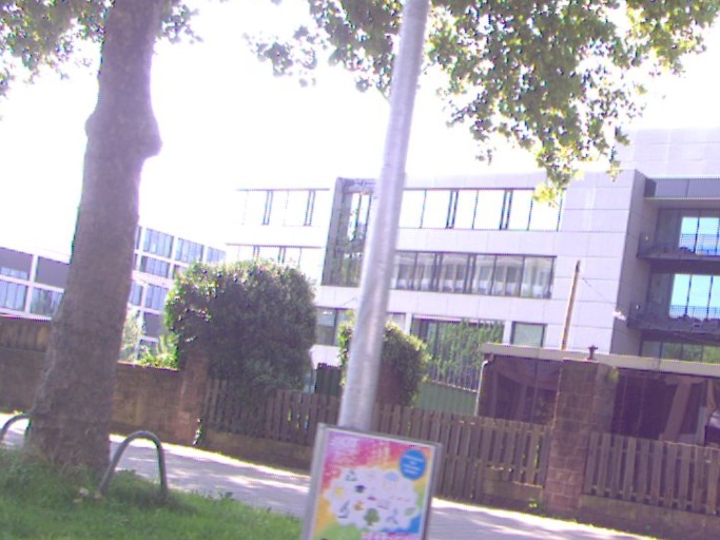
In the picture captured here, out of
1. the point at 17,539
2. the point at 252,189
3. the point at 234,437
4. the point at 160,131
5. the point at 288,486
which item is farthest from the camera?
the point at 252,189

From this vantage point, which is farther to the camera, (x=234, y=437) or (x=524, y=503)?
(x=234, y=437)

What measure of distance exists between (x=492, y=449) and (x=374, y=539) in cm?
1285

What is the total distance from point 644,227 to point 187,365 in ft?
127

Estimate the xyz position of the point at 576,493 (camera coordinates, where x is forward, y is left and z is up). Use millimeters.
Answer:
(16315, -3461, -3436)

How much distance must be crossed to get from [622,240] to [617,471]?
4122cm

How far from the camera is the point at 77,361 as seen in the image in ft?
35.9

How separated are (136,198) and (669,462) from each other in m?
8.70

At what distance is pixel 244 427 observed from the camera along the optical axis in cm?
2174

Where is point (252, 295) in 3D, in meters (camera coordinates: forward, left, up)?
(22.32, 2.11, -0.56)

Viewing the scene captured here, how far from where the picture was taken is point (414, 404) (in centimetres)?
2022

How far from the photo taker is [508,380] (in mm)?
19262

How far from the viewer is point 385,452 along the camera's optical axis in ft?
17.2

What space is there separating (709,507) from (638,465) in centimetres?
140

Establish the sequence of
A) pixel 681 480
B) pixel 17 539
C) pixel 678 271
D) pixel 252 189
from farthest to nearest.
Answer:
pixel 252 189
pixel 678 271
pixel 681 480
pixel 17 539

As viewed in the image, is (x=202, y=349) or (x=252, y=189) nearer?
(x=202, y=349)

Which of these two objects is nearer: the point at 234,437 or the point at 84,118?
the point at 84,118

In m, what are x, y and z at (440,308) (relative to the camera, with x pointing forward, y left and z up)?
(63.25, -4.86, -2.21)

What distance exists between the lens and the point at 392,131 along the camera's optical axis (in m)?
5.54

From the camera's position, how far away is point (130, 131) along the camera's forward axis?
11273mm

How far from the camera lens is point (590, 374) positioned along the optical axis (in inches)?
655

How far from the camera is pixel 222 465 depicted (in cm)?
1898

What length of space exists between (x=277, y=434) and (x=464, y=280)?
164ft
